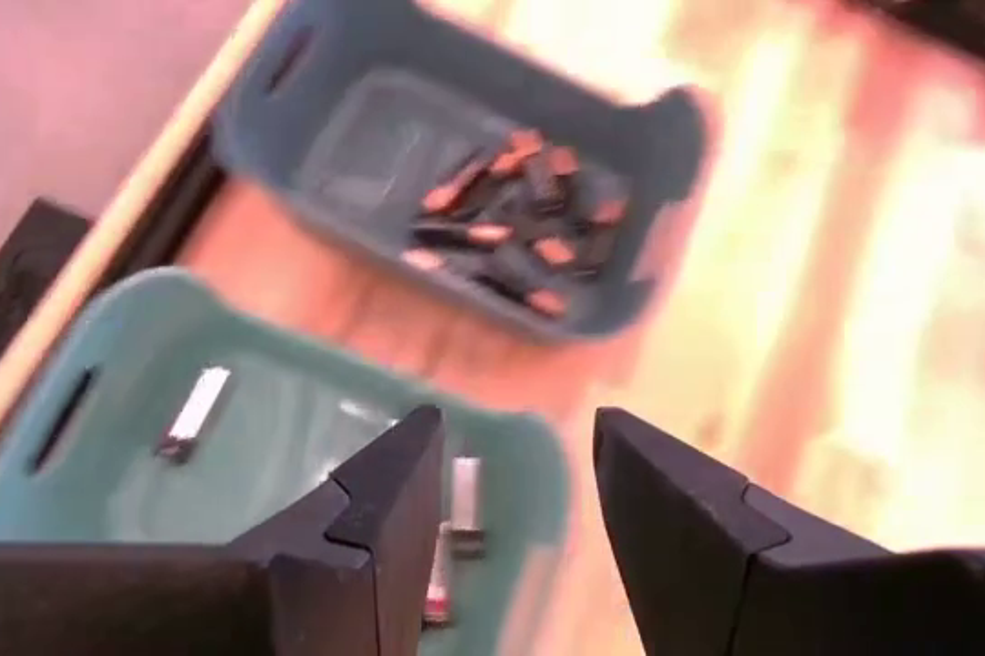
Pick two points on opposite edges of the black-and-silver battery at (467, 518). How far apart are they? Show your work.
Actual span ≈ 4.8 cm
Edge pixels: (467, 456), (467, 556)
Span in pixels = 556 − 456 = 100 px
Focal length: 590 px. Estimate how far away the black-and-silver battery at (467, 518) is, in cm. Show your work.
Distance from the camera = focal length × actual span / span in pixels = 590 × 4.8 / 100 = 28.3 cm
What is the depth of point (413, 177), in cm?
33.4
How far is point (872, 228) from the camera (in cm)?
36.5
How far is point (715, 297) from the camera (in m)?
0.343
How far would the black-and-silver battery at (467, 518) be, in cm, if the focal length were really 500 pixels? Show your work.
Distance from the camera = focal length × actual span / span in pixels = 500 × 4.8 / 100 = 24.0 cm
